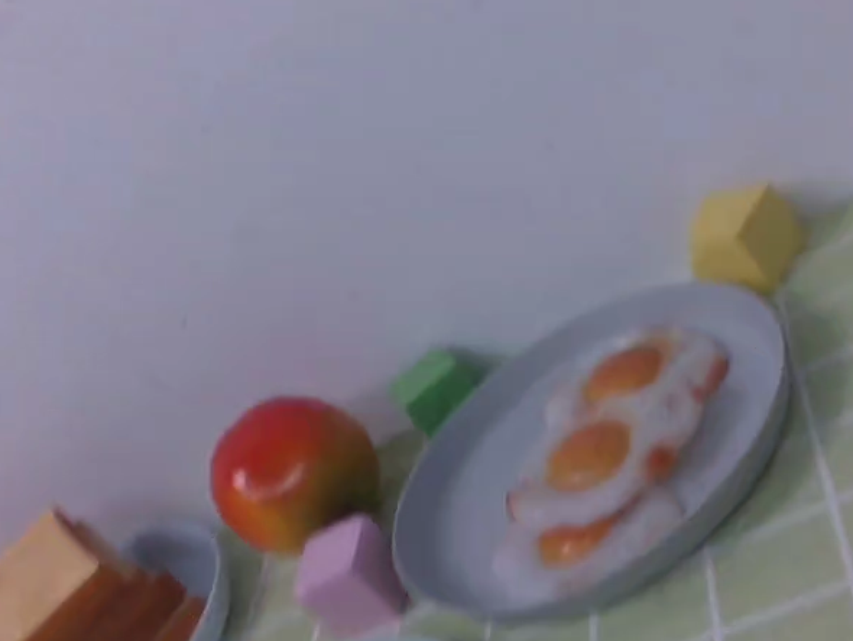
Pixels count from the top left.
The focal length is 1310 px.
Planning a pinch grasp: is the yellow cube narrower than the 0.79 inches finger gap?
nope
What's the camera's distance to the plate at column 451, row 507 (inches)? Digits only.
22.9
